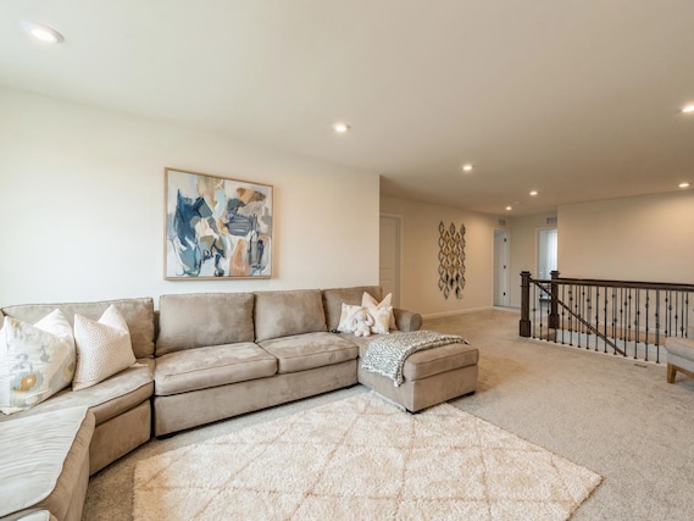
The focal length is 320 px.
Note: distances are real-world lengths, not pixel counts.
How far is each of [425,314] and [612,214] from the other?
3920mm

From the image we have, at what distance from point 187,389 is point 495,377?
108 inches

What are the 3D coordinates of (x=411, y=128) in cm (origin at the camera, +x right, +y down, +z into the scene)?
(60, -121, 292)

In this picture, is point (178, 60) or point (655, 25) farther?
point (178, 60)

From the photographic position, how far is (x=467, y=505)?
1.47m

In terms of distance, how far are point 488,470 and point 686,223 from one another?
5.95m

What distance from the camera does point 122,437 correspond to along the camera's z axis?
6.18ft

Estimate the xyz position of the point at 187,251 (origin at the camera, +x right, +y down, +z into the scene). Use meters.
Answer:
(-1.46, -0.08, 3.01)

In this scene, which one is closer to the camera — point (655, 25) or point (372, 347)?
point (655, 25)

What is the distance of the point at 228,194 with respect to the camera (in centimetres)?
321

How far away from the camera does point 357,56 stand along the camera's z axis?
1915mm

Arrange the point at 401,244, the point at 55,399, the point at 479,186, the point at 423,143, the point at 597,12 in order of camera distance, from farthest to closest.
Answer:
the point at 401,244 → the point at 479,186 → the point at 423,143 → the point at 55,399 → the point at 597,12

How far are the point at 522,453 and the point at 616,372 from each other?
2.25m

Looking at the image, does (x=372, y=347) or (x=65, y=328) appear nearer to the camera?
(x=65, y=328)

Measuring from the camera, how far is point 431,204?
6.46 metres

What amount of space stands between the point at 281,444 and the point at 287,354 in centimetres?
70

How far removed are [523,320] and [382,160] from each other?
10.9 ft

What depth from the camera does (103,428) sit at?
178 cm

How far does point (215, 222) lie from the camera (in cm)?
314

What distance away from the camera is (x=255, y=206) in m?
3.36

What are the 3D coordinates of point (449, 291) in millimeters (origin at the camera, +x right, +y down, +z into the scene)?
(2221, 654, 6783)

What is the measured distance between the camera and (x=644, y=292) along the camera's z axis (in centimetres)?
529

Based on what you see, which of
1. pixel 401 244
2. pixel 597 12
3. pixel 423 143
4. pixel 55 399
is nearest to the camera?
pixel 597 12
